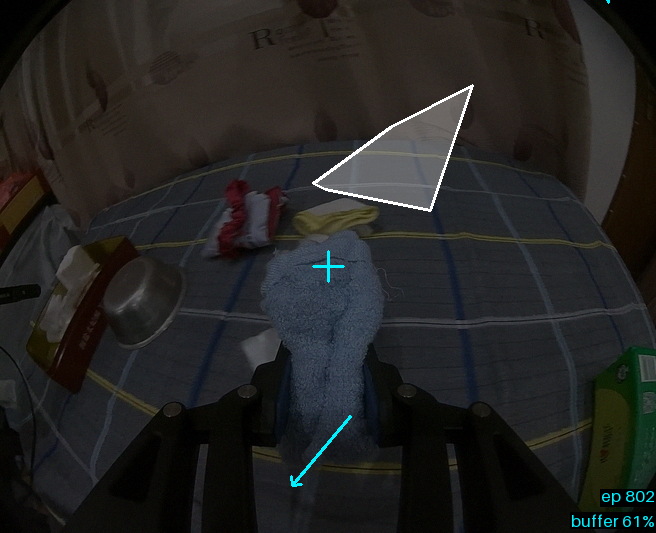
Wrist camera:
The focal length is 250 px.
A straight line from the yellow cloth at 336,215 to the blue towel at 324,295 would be 15.2 cm long.
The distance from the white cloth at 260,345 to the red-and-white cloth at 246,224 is 14.9 cm.
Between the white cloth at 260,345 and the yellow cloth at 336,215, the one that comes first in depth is the white cloth.
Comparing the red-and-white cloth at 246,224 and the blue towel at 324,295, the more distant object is the red-and-white cloth.
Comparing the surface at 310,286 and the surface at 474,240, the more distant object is the surface at 474,240.
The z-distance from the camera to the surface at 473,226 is 25.9 cm.
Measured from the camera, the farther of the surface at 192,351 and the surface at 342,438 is the surface at 192,351.
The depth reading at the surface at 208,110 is 38.9 cm.
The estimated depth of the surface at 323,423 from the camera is 8.5 cm.
